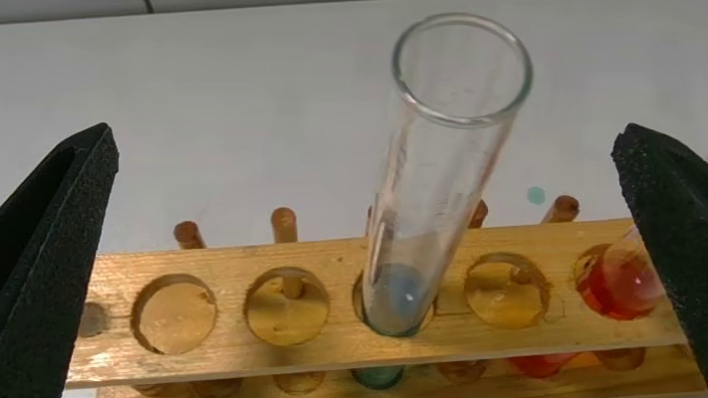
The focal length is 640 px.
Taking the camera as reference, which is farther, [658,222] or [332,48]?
[332,48]

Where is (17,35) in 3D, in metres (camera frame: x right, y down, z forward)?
(-0.188, -0.091, 0.341)

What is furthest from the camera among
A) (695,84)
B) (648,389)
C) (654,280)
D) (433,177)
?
(695,84)

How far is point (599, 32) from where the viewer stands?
1.141 ft

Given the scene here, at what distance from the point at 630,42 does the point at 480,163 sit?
295 millimetres

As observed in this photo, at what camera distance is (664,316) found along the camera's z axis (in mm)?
176

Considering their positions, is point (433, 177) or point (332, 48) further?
point (332, 48)

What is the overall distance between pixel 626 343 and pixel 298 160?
0.564 feet

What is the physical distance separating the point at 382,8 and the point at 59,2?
0.178 m

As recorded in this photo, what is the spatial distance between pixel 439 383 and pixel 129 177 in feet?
0.547

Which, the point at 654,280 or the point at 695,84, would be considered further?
the point at 695,84

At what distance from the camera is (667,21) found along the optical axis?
35.2 centimetres

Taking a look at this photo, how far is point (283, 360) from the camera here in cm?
16.9

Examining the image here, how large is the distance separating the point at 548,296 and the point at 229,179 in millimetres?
166

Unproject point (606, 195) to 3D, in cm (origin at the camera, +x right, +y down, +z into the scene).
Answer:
(11.4, -0.2, 29.8)

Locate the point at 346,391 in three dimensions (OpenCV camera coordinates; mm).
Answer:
(-3, 70, 239)

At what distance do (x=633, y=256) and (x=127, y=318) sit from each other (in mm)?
134

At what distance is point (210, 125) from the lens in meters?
0.312

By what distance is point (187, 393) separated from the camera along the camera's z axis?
23.7cm

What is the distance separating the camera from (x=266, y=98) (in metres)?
0.321

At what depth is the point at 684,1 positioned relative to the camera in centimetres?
35.9

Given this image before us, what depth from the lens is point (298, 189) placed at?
0.970ft

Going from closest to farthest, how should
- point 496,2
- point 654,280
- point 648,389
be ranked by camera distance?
point 654,280
point 648,389
point 496,2
